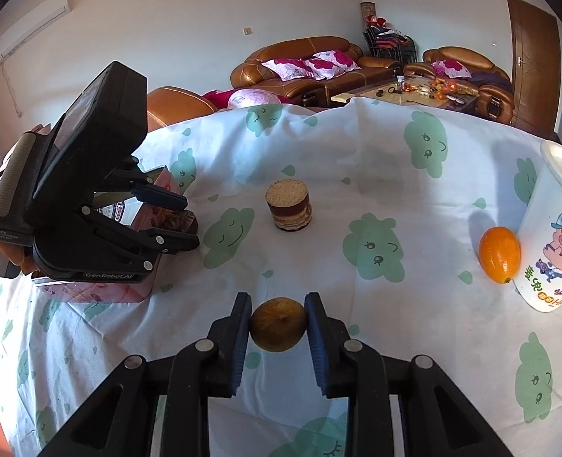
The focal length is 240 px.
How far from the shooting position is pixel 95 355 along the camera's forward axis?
13.8cm

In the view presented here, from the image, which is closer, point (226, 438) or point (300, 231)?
point (226, 438)

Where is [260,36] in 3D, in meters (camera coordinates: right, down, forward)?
(-0.222, -2.280, 2.155)

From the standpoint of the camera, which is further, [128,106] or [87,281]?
[87,281]

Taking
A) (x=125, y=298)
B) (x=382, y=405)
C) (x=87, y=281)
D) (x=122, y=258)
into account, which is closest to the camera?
(x=382, y=405)

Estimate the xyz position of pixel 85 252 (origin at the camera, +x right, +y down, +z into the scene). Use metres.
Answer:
(-0.116, 0.013, 0.107)

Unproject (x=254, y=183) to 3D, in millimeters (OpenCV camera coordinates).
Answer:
(-28, -47, 248)

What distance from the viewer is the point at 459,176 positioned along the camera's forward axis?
0.172 m

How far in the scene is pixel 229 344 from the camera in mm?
78

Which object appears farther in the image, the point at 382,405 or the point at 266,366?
the point at 266,366

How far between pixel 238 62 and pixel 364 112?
2.720 m

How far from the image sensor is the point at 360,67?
2.408 metres

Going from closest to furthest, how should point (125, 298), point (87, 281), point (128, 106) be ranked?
point (128, 106), point (87, 281), point (125, 298)

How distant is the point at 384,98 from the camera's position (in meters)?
1.292

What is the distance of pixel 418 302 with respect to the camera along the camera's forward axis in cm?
13.0

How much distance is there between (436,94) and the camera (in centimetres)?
127.0

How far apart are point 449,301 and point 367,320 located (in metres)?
0.060

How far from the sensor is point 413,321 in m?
0.123

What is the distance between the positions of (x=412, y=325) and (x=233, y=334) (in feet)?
0.352

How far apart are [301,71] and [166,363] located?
2.469 meters

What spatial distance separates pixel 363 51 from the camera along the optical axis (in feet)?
9.466

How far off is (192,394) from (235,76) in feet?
9.026

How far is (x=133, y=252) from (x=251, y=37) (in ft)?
9.770
